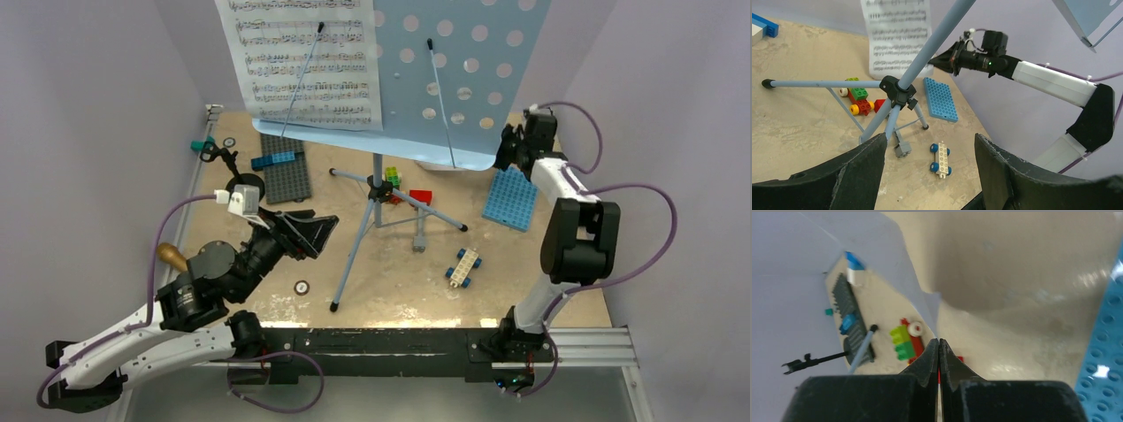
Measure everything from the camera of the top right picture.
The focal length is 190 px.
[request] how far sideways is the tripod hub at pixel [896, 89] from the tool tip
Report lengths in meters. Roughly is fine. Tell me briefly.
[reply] Close to 0.06 m left.
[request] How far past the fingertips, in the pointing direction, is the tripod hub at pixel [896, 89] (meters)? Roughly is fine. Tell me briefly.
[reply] Something like 0.14 m.
